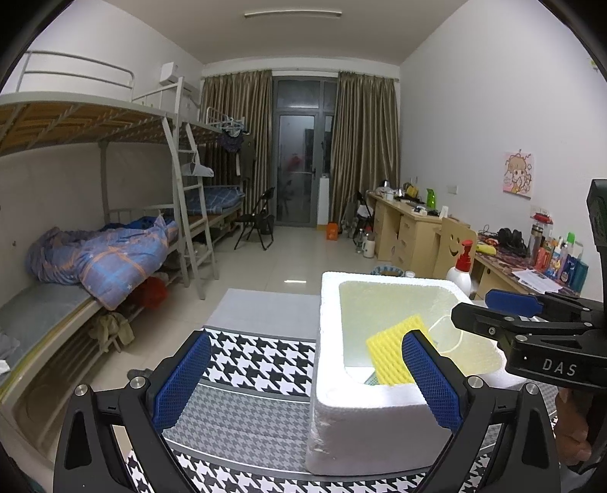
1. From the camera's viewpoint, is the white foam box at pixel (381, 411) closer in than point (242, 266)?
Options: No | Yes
Yes
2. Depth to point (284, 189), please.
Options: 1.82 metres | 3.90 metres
3.90 metres
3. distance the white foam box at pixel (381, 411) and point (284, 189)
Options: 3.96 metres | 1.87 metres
3.96 metres
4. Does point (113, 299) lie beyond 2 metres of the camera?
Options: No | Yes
No
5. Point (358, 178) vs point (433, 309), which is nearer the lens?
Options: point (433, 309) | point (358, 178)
point (433, 309)
